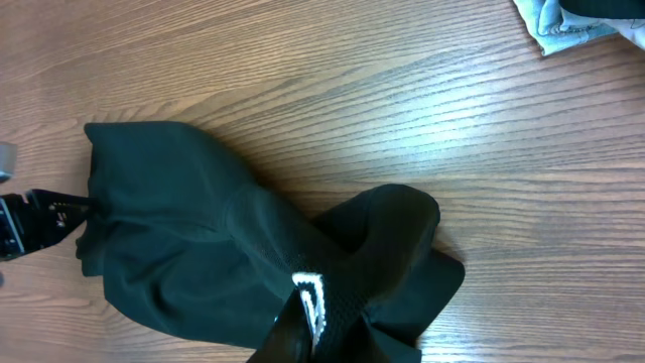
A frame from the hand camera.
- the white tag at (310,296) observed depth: 77 millimetres
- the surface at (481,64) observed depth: 306 millimetres
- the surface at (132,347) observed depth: 486 millimetres
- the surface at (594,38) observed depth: 275 millimetres
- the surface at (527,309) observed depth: 304 millimetres
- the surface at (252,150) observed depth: 396 millimetres
